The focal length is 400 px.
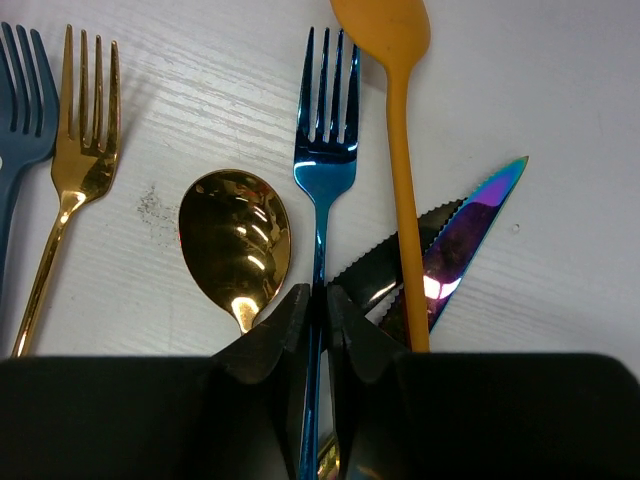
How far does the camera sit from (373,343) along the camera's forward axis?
0.088 meters

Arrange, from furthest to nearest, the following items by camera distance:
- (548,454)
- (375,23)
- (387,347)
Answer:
(375,23)
(387,347)
(548,454)

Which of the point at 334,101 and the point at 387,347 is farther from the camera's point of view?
the point at 334,101

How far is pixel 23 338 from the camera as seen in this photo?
0.150m

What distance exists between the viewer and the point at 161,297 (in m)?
0.153

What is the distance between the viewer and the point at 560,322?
156 millimetres

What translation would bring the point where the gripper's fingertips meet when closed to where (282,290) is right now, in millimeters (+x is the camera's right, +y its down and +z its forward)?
(-13, -1, 3)

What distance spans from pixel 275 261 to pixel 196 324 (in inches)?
1.72

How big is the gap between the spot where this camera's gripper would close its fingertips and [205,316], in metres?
0.045

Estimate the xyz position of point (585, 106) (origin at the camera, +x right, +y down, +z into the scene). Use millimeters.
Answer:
(104, -51, 151)

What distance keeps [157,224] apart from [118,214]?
0.051 ft

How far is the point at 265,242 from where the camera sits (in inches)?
5.43

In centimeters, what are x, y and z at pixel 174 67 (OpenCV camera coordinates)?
(-5.4, -6.4, 14.7)

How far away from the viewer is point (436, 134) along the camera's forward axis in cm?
15.0

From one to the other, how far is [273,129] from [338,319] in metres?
0.080

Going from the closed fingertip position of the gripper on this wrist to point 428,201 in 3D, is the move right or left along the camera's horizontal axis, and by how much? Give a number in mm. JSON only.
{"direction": "right", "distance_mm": 43}

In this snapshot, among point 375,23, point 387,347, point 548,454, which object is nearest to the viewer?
point 548,454

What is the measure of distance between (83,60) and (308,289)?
0.115 m

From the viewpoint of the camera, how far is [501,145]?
151mm

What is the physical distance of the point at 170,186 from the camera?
15.0cm

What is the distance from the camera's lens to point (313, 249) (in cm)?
15.2

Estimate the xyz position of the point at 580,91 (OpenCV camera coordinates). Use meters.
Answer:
(0.102, -0.057, 0.150)

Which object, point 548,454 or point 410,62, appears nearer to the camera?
point 548,454

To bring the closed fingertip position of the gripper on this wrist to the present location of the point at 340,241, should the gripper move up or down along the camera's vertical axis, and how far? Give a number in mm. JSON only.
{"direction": "up", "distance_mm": 20}

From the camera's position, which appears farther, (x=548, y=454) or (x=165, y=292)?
(x=165, y=292)

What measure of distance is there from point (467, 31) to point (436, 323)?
0.112 meters
